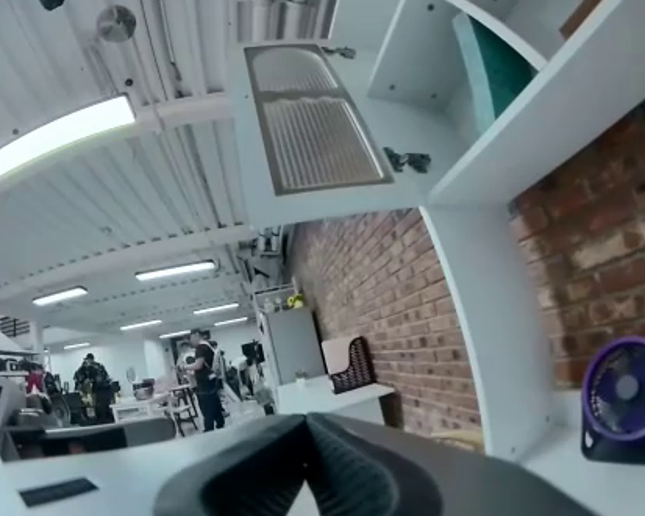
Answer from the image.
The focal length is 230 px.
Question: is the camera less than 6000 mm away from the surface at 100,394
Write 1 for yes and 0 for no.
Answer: 1

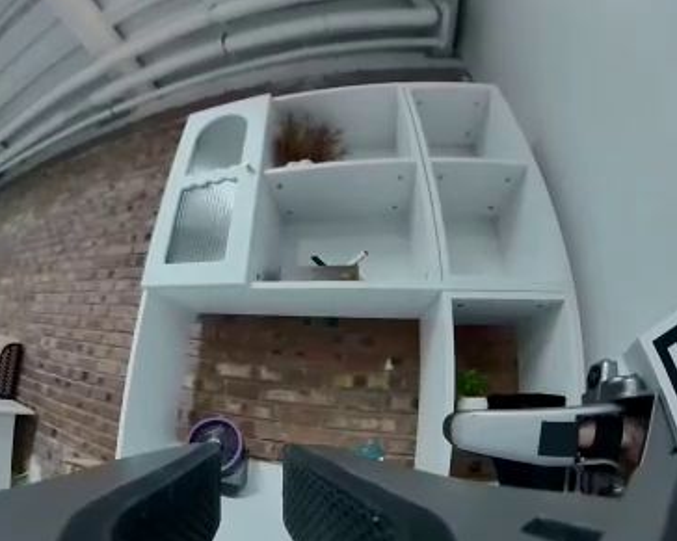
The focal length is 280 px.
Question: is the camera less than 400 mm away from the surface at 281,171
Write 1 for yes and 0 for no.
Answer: 0

